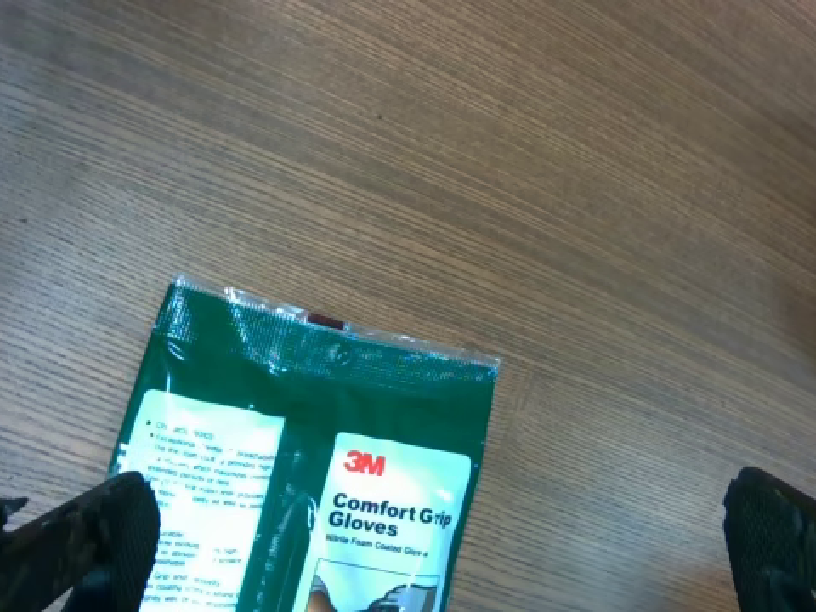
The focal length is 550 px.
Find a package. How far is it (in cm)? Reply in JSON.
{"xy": [301, 436], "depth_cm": 21.1}
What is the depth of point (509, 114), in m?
0.266
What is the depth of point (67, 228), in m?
0.203
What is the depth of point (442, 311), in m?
0.245
